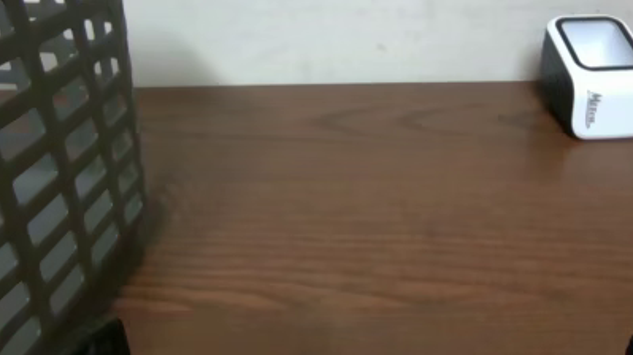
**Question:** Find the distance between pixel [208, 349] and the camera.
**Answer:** 31.3 cm.

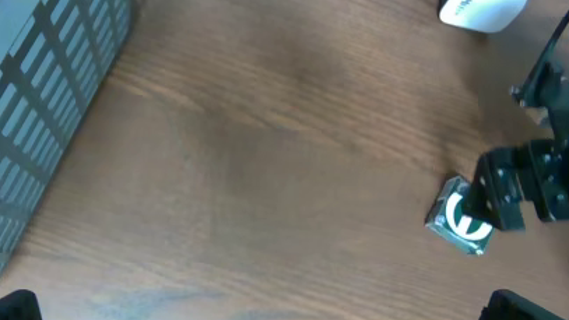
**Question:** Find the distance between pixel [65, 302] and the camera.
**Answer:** 42.8 cm.

